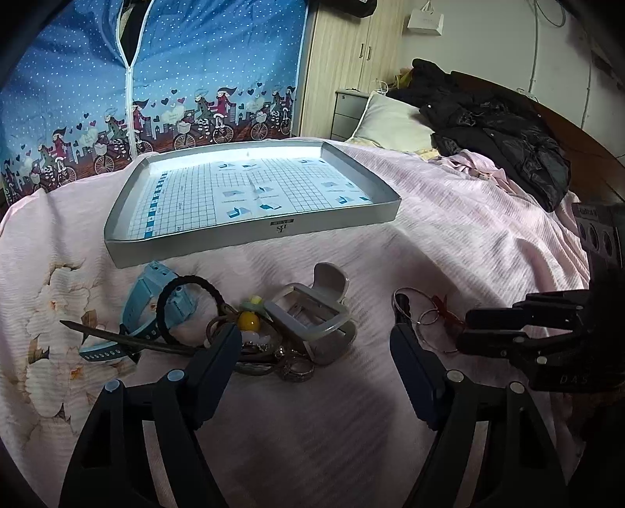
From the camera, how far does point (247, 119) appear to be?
89.7 centimetres

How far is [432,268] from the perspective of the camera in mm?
232

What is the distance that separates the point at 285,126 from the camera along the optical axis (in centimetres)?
107.6

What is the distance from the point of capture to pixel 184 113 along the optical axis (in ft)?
2.310

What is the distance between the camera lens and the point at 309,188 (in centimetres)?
33.8

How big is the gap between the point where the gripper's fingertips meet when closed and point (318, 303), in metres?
0.026

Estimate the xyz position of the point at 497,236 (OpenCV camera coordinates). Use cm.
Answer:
(28.5, -4.3, 29.2)

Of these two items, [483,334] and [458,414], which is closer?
[458,414]

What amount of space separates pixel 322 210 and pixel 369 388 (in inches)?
6.85

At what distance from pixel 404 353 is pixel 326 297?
72 mm

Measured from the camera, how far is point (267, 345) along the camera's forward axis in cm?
13.9

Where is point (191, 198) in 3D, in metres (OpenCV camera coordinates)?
(-0.162, -0.086, 0.278)

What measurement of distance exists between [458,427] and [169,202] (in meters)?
0.341

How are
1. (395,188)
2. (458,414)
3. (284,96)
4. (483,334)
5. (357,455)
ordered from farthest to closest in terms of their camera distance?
(284,96) > (395,188) > (483,334) > (357,455) > (458,414)

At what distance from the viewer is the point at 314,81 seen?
39.18 inches

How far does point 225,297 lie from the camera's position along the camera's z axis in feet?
0.599

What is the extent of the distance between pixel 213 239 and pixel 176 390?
0.560ft

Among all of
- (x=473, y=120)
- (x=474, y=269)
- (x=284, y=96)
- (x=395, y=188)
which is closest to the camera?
(x=474, y=269)

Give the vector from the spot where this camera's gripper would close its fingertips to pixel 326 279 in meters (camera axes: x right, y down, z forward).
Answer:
(0.009, -0.024, 0.032)

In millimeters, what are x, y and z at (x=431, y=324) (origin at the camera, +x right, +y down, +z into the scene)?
(96, 50, 177)

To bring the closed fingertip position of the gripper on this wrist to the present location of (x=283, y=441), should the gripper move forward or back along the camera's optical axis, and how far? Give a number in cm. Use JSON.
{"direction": "back", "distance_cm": 2.7}

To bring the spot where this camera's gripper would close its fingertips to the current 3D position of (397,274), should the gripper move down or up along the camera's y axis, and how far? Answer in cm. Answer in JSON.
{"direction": "up", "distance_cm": 2.4}

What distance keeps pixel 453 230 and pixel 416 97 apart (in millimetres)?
898

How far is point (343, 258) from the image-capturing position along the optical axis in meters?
0.232

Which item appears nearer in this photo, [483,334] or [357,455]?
[357,455]

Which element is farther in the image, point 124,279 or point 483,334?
point 124,279

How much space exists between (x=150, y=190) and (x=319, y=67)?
116.1 cm
